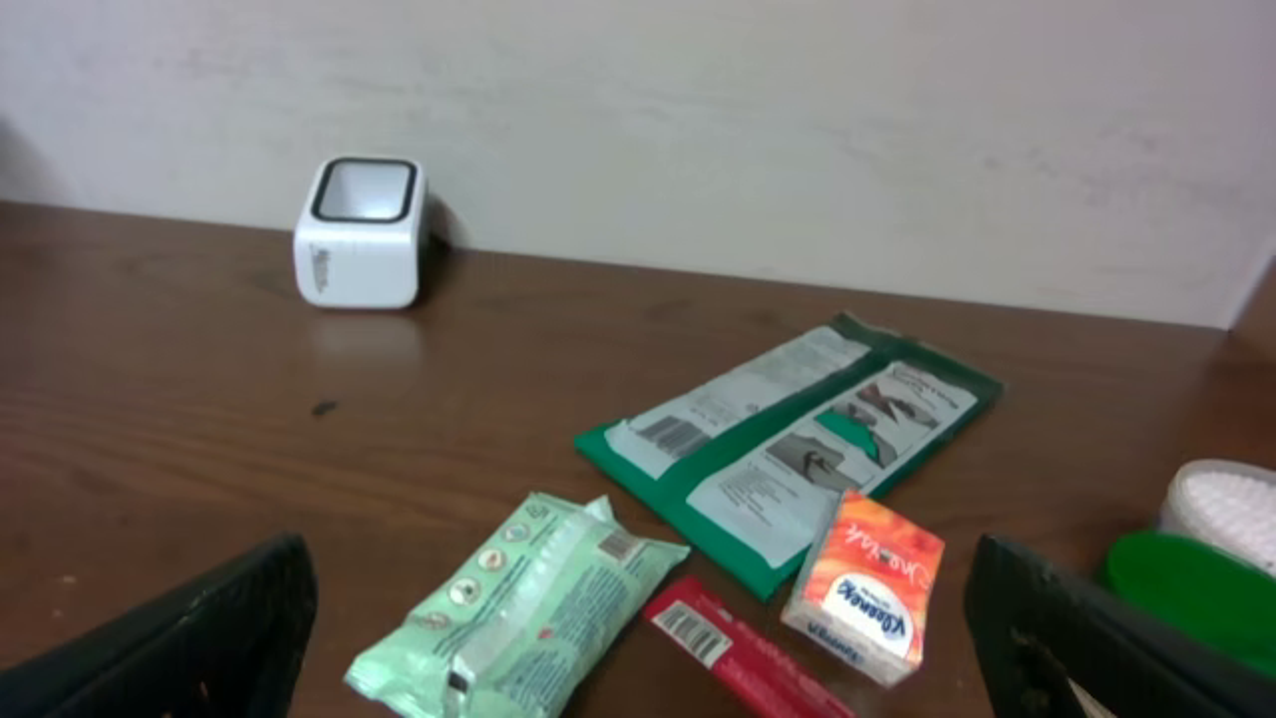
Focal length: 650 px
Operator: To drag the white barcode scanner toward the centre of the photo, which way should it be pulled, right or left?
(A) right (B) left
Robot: (A)
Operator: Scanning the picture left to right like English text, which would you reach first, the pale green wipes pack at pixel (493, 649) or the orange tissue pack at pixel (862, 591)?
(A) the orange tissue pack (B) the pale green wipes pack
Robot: (B)
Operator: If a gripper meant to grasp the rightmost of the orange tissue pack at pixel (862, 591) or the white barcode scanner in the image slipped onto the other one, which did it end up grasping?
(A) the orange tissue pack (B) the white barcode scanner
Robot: (B)
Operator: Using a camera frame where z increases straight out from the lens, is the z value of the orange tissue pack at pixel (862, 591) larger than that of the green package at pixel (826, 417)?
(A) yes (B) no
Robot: (B)
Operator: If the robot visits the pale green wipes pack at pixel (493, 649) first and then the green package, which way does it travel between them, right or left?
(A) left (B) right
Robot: (B)
